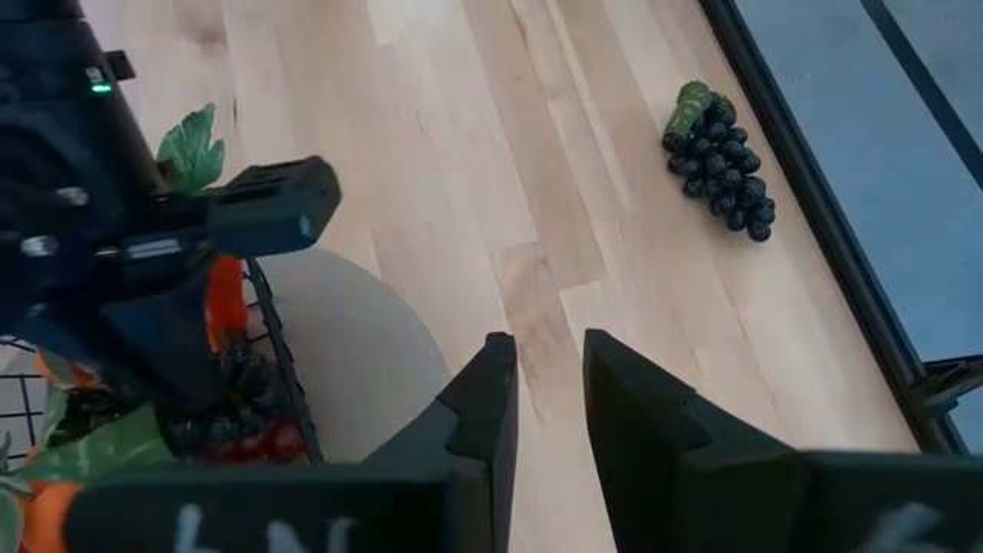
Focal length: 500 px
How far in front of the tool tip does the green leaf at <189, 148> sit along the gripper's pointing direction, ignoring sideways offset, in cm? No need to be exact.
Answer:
Roughly 18 centimeters.
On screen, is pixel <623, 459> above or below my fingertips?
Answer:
In the picture, pixel <623, 459> is below the fingertips.
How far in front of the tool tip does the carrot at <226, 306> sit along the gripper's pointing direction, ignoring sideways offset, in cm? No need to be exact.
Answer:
Roughly 22 centimeters.
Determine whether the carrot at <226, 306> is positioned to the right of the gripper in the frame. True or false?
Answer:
False
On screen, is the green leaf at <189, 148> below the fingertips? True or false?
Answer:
False.
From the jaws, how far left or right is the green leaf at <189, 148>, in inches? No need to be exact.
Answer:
It comes to 7 inches to the left.
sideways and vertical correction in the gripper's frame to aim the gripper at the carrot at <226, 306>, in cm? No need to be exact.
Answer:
Move 19 centimeters to the left and 9 centimeters down.
